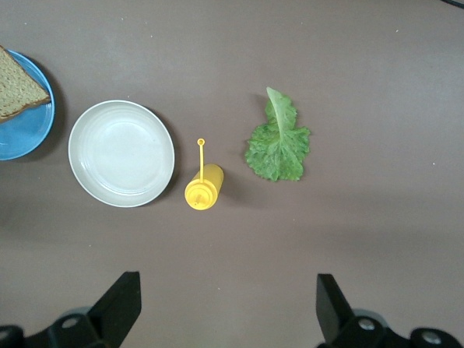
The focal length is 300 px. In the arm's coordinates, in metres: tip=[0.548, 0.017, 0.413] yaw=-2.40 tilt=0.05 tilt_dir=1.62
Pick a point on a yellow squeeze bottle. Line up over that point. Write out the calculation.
Yellow squeeze bottle: pixel (203, 189)
Spot straight below the gripper: (250, 168)
Offset right in the image: about -0.064 m
Offset up in the image: about -0.008 m
Image right, in the arm's axes = (cos(yaw), sin(yaw)) = (cos(-2.40), sin(-2.40)) = (-0.737, -0.675)
Image up, in the arm's axes = (-sin(yaw), cos(yaw)) = (0.675, -0.737)
Move = offset right * image right + offset up * image up = -0.064 * (-0.737, -0.675) + (-0.008) * (0.675, -0.737) = (0.042, 0.049) m
Goal = tip + move = (0.548, 0.017) + (0.042, 0.049) = (0.590, 0.066) m
Distance to move = sqrt(0.042^2 + 0.049^2) = 0.065 m
Lined up before the move (within 0.02 m)? 0.065 >= 0.02, so no
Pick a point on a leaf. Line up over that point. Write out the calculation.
Leaf: pixel (279, 145)
Spot straight below the gripper: (250, 168)
Offset right in the image: about 0.052 m
Offset up in the image: about 0.043 m
Image right, in the arm's axes = (cos(yaw), sin(yaw)) = (cos(-2.40), sin(-2.40)) = (-0.737, -0.675)
Image up, in the arm's axes = (-sin(yaw), cos(yaw)) = (0.675, -0.737)
Move = offset right * image right + offset up * image up = 0.052 * (-0.737, -0.675) + 0.043 * (0.675, -0.737) = (-0.009, -0.067) m
Goal = tip + move = (0.548, 0.017) + (-0.009, -0.067) = (0.539, -0.050) m
Distance to move = sqrt((-0.009)^2 + (-0.067)^2) = 0.068 m
Lined up before the move (within 0.02 m)? 0.068 >= 0.02, so no
